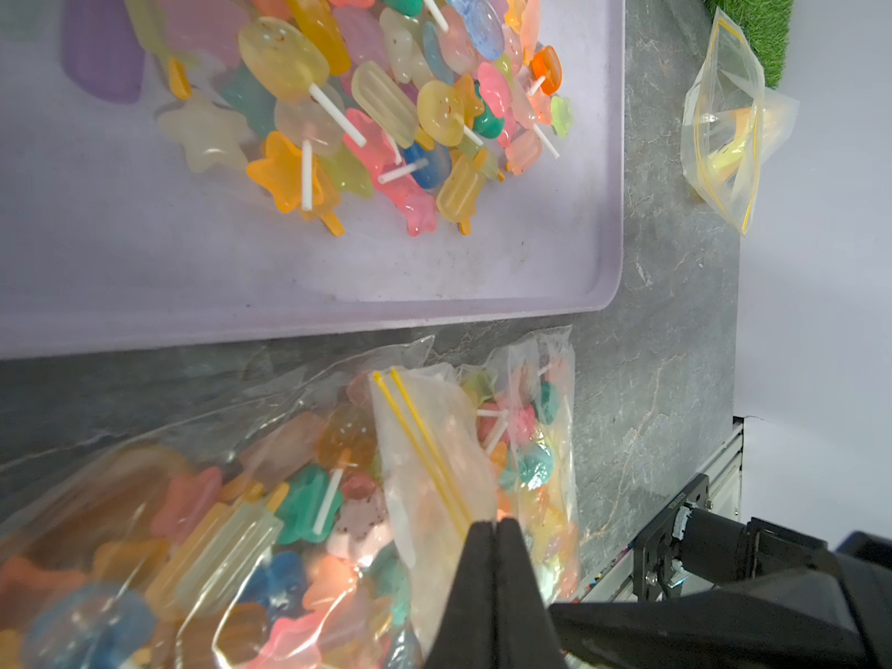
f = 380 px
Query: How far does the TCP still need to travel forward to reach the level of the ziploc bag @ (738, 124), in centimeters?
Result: 33.0 cm.
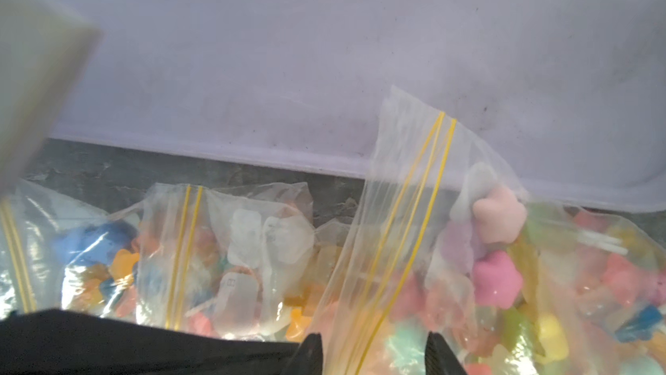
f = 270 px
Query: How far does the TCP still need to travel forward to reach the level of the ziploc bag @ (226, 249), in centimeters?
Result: 4.7 cm.
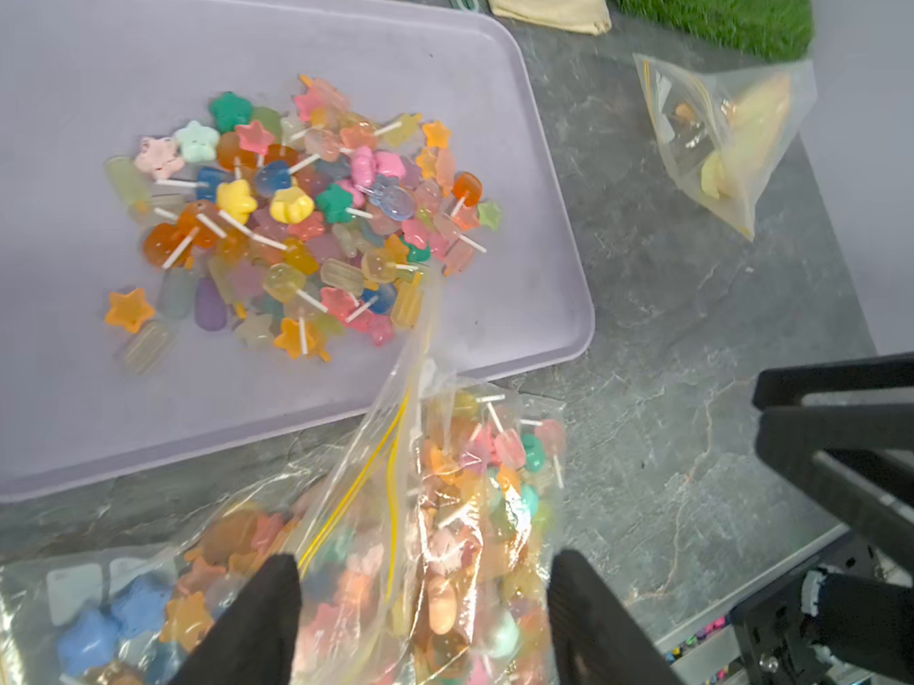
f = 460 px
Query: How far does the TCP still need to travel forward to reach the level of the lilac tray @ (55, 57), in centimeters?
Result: 22.2 cm.
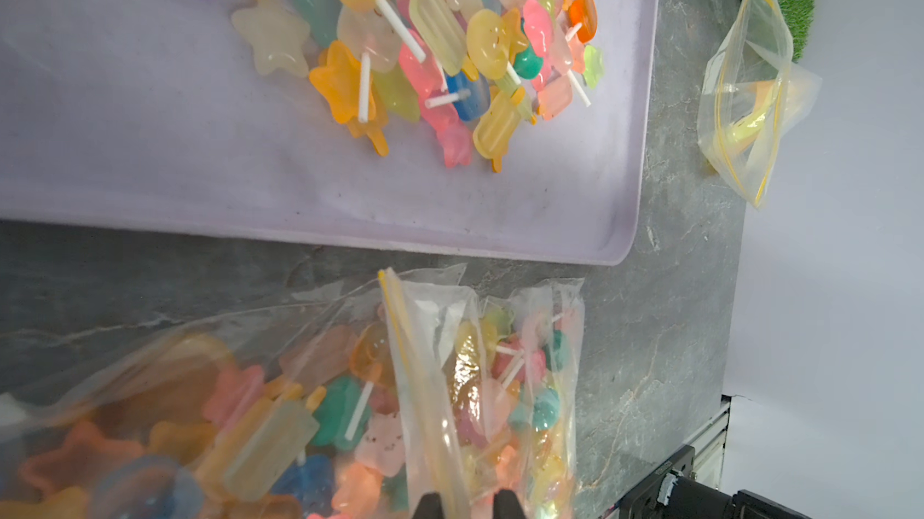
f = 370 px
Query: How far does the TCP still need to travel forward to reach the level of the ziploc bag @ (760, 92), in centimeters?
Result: 31.3 cm.
